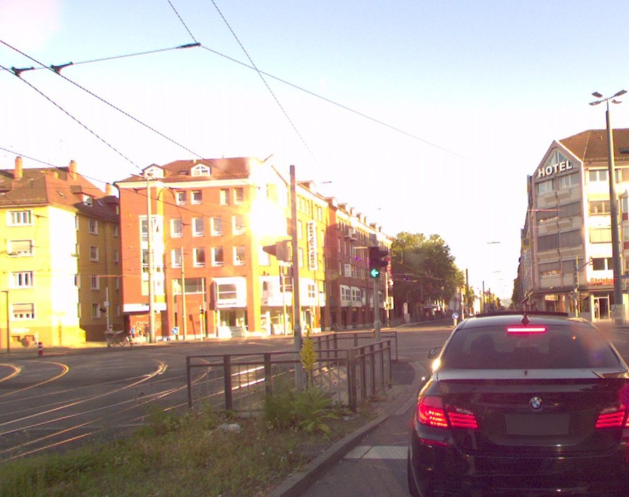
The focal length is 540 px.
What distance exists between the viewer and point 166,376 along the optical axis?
1701 centimetres

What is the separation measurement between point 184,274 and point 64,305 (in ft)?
45.2

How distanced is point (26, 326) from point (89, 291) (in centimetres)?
756

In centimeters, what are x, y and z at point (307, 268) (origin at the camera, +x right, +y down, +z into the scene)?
(-24, 251, 6701)

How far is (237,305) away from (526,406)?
59111 millimetres

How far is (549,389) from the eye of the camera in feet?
9.91

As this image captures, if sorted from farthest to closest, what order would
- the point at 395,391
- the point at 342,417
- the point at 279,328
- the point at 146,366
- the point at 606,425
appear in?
the point at 279,328, the point at 146,366, the point at 395,391, the point at 342,417, the point at 606,425

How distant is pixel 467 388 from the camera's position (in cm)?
333

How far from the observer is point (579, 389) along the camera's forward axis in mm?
3122

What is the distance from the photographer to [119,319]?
7576 centimetres

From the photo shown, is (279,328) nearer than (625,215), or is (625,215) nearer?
(625,215)

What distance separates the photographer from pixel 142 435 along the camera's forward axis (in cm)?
755

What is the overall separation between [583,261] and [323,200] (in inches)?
1373

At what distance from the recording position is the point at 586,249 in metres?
50.7

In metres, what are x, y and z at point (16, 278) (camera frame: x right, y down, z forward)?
(-29.76, 3.70, 67.69)

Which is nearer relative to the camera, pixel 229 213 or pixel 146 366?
pixel 146 366

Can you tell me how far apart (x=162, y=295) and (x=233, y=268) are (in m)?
7.92

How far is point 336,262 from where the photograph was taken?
256 ft

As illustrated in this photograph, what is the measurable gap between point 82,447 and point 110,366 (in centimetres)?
1650

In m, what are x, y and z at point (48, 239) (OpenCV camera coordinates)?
(-26.38, -0.42, 66.89)

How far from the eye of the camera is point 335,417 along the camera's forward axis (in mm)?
7625

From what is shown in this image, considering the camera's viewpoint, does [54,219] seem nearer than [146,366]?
No

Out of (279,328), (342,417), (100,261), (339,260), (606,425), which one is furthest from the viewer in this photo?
(339,260)
